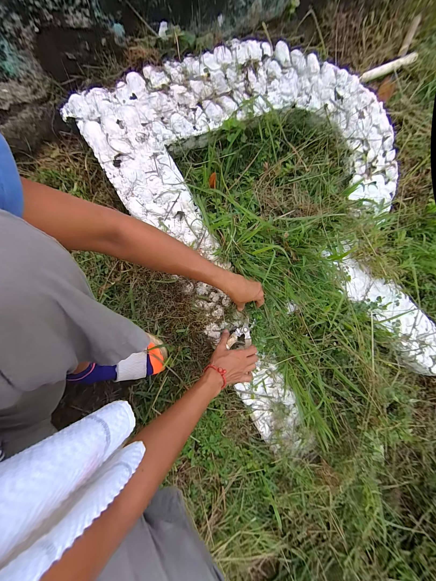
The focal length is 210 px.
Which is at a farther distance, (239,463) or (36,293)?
(239,463)

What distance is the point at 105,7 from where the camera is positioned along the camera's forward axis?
0.399m

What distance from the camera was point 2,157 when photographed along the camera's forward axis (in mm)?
165

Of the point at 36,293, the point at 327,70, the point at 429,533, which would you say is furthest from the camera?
the point at 429,533

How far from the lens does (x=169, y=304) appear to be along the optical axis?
0.494 meters

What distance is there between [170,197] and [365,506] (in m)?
0.992

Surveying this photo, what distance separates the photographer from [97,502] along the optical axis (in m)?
0.172

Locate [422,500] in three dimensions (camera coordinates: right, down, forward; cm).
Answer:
(74.0, 76.2, 74.7)

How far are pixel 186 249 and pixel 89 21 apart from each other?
0.494m

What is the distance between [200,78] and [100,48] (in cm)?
21.2

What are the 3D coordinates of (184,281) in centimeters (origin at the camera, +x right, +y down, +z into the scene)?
(-8.3, -2.2, 50.6)

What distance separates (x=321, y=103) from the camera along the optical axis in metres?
0.541

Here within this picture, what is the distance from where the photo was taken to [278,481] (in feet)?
1.926

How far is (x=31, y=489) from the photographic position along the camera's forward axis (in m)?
0.139

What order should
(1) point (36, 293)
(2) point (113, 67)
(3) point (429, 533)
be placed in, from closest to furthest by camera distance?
1. (1) point (36, 293)
2. (2) point (113, 67)
3. (3) point (429, 533)

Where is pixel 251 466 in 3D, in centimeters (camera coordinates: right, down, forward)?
(9.5, 49.9, 58.5)

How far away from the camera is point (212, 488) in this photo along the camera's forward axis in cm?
57.5

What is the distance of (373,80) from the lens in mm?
645

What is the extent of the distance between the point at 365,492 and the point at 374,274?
636 millimetres

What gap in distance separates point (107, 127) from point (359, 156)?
649 millimetres

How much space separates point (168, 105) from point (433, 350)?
1.094 meters

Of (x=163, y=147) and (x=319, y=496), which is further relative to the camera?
(x=319, y=496)

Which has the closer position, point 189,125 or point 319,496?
point 189,125
